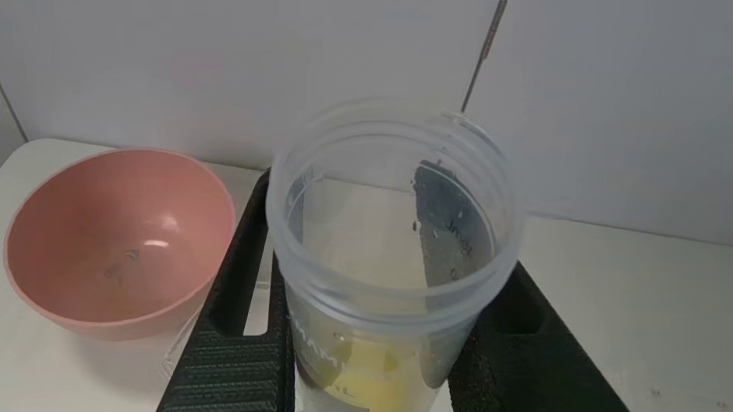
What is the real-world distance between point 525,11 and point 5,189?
450 millimetres

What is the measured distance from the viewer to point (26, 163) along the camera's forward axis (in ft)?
1.447

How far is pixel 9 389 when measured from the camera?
1.069 ft

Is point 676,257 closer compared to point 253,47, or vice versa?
point 253,47

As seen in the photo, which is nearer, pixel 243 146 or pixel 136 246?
pixel 136 246

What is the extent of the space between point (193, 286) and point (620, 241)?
0.380 m

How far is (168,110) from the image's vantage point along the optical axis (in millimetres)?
425

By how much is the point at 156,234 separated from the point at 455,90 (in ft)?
0.859

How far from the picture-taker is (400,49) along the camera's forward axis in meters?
0.362

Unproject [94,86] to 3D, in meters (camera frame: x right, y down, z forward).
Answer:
(-0.234, -0.103, 0.409)

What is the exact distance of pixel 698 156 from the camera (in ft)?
1.364

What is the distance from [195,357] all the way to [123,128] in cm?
43.3

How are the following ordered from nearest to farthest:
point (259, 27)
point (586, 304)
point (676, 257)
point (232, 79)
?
point (259, 27) < point (232, 79) < point (586, 304) < point (676, 257)

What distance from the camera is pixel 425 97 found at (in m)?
0.393

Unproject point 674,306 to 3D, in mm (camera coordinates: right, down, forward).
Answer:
(255, 84, 446)

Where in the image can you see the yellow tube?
[389, 255]

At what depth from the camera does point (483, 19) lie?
1.115ft

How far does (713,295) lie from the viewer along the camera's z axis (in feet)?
1.506
